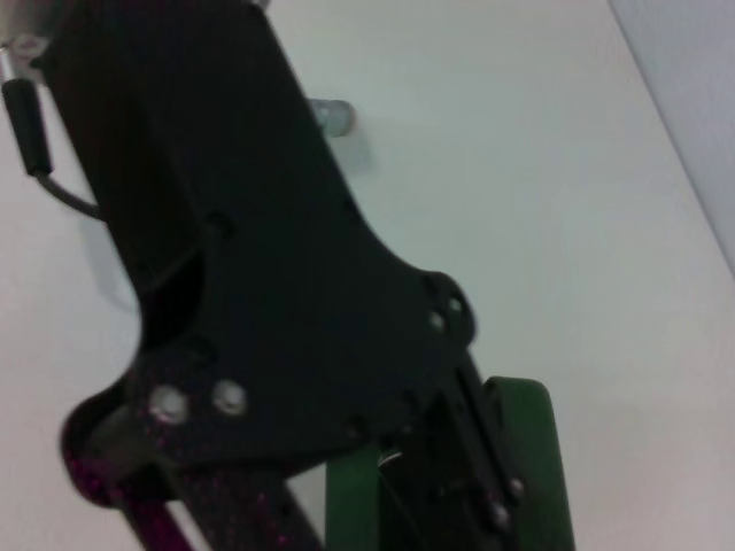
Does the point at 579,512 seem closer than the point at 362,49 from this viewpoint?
Yes

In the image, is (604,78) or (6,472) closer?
(6,472)

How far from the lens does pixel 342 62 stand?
1.399ft

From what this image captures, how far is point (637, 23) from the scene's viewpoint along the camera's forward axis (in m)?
0.57

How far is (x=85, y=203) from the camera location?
293 mm

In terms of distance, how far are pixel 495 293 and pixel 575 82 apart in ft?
0.84

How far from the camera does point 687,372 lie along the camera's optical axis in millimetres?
410

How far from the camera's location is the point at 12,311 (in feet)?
0.85

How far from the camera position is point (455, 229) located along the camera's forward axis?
396mm

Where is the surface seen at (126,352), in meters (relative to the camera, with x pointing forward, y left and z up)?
(0.271, 0.096, -0.029)

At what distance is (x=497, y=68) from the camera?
0.51 meters

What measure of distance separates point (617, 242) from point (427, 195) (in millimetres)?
143

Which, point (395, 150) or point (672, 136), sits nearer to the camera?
point (395, 150)

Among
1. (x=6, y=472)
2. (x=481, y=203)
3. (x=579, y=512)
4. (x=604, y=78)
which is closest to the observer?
(x=6, y=472)

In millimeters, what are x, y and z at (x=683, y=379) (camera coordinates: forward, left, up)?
(406, -178, -59)

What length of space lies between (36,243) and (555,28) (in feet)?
1.54

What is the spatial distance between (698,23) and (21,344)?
50.0 centimetres

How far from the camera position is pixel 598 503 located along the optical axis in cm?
33.5

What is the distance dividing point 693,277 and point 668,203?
65 mm

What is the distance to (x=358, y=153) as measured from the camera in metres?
0.39

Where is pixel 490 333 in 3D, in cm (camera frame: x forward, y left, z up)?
(36.5, -6.1, -3.0)

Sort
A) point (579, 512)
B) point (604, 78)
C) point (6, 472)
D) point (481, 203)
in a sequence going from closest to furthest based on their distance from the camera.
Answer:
point (6, 472), point (579, 512), point (481, 203), point (604, 78)

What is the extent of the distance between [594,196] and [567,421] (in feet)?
0.61
